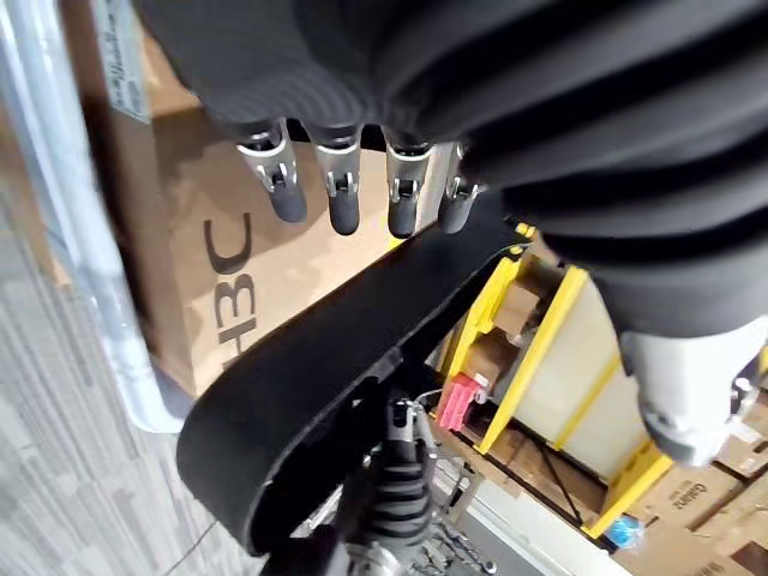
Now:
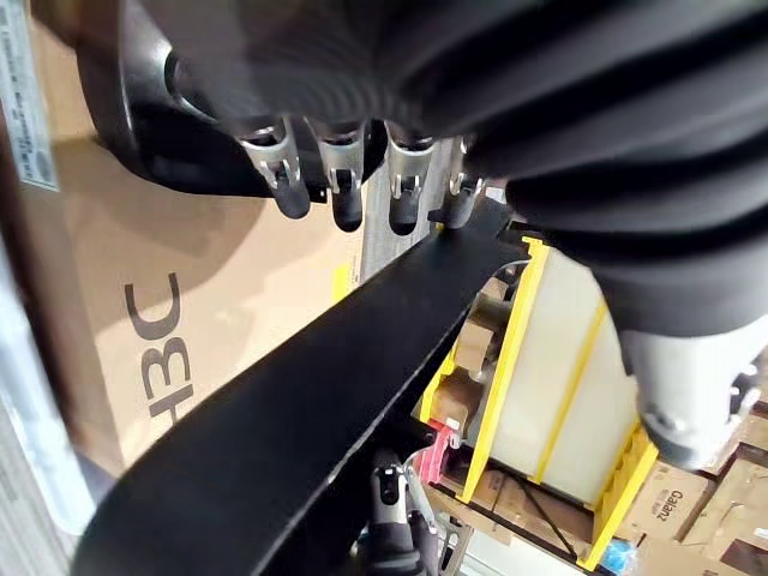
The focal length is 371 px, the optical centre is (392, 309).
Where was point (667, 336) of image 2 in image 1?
on the gripper
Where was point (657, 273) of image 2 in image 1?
on the gripper
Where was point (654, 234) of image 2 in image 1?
on the gripper
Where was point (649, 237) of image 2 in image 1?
on the gripper
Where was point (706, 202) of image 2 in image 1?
on the gripper
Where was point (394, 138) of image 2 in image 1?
on the gripper
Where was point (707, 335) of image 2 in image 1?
on the gripper
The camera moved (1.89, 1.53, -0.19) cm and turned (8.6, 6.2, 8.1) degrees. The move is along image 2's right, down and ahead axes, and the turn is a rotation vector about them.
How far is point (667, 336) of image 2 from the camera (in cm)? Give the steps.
Same point in image 1: it moves with the camera, so can't triangulate
Depth ≈ 7.1 cm
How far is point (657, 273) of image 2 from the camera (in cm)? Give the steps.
Same point in image 1: it moves with the camera, so can't triangulate
Depth ≈ 6.2 cm
